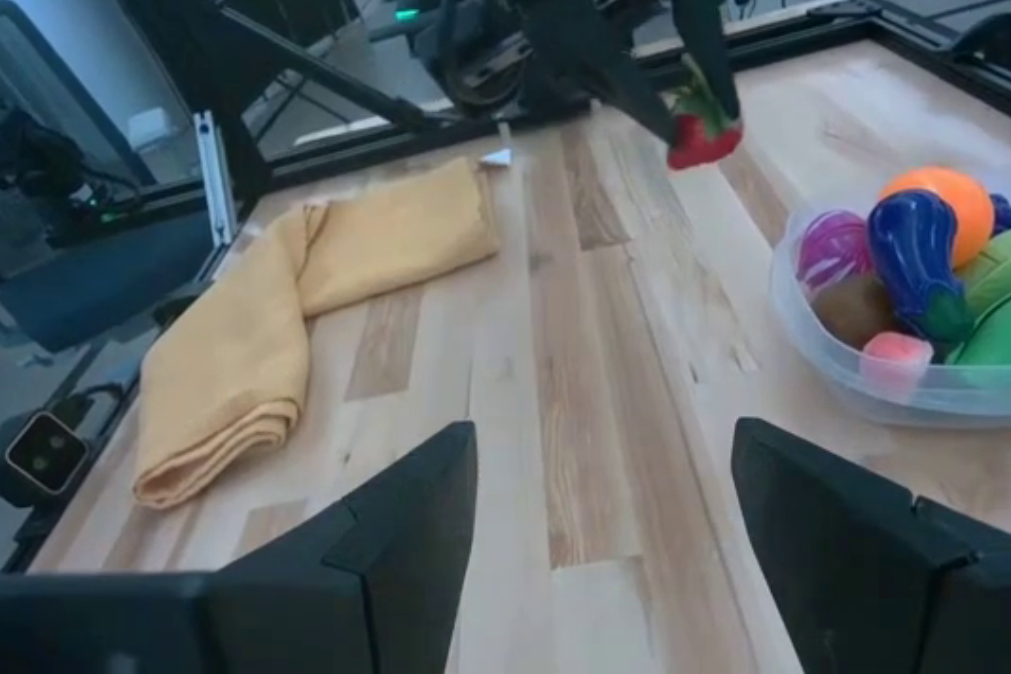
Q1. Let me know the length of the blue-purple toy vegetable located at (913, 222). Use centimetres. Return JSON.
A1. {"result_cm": 6.9}

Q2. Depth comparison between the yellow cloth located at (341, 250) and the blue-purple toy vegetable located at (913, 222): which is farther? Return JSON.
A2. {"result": "yellow cloth"}

